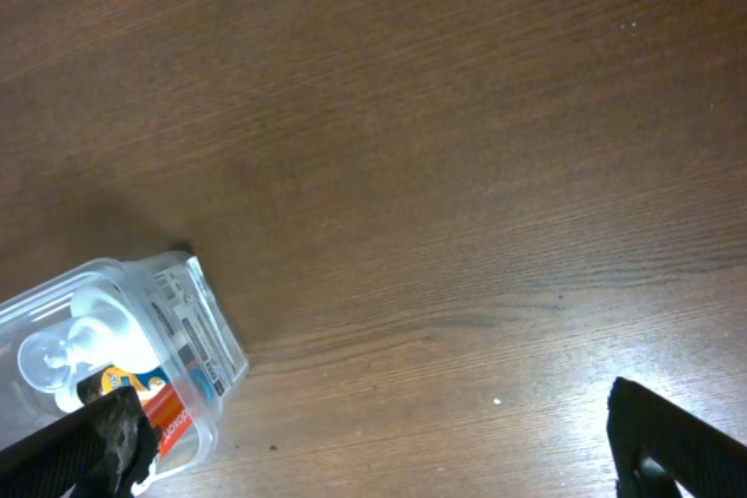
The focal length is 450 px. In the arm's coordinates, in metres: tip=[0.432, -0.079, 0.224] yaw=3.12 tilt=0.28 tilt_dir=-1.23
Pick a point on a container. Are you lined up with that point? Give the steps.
Container: at (127, 316)
Where the gripper would land: (393, 243)
Offset right in the picture ≈ -0.140 m
Offset up in the picture ≈ -0.028 m
Picture right, in the arm's axes = (cos(yaw), sin(yaw)) = (cos(3.12), sin(3.12)) = (-1.000, 0.022)
Picture up, in the arm's axes = (-sin(yaw), cos(yaw)) = (-0.022, -1.000)
Move = offset right × picture right + offset up × picture up = -0.140 × (-1.000, 0.022) + (-0.028) × (-0.022, -1.000) = (0.141, 0.025) m
Target = tip + move = (0.432, -0.079) + (0.141, 0.025) = (0.573, -0.054) m
Distance to move = √(0.141² + 0.025²) = 0.143 m
Lined up (within 0.02 m)? 0.143 ≥ 0.02, so no
